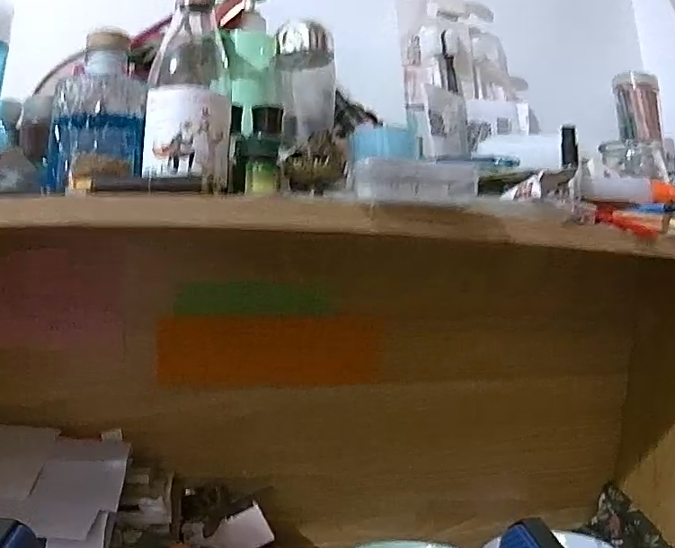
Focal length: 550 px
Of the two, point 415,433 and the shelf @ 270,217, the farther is point 415,433.
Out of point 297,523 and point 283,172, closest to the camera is point 283,172.
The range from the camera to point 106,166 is 28.4 centimeters.
